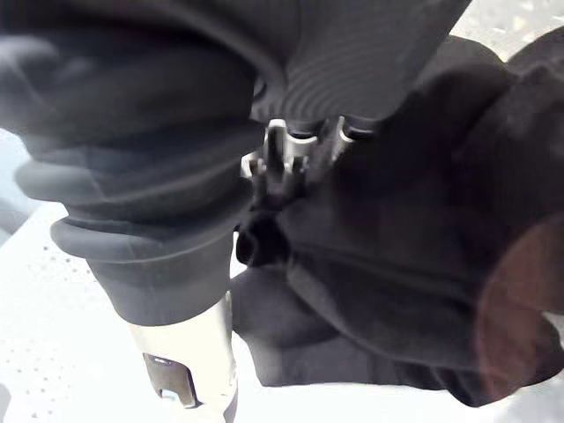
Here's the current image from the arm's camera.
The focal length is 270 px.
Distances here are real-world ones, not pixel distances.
<question>What distance is there between the spot at pixel 319,116 and the spot at pixel 224,160?</question>
<answer>4.2 centimetres</answer>
<question>In this picture, how far from the camera is the spot at pixel 224,160?</question>
<answer>6.3 centimetres</answer>
<question>For this image, is the spot at pixel 531,322 less than 30 centimetres away from the camera? True or false?</question>
<answer>True</answer>
